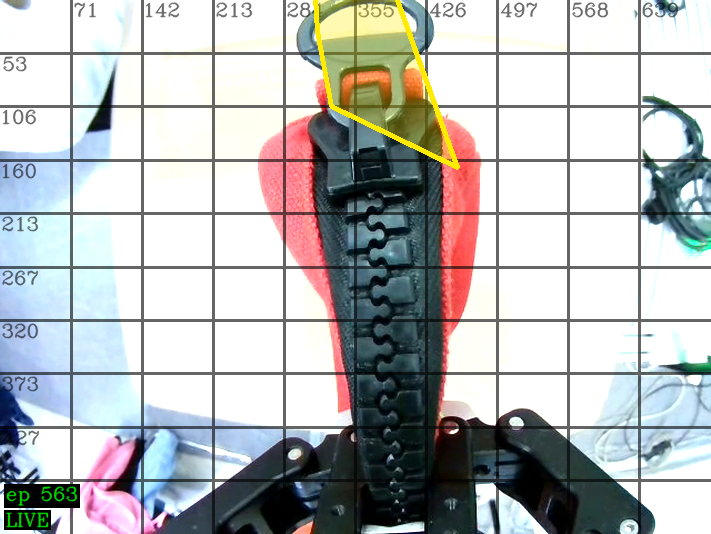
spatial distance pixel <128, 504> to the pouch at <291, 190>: 163.9 centimeters
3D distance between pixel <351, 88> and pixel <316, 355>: 36.1 centimeters
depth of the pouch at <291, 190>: 10.0 centimeters
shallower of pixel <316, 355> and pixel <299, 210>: pixel <299, 210>
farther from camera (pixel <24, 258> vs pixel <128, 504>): pixel <24, 258>
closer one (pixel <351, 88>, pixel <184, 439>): pixel <351, 88>
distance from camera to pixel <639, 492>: 125.1 centimeters
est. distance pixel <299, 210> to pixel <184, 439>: 187.9 centimeters
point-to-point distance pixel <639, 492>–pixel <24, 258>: 306.4 centimeters
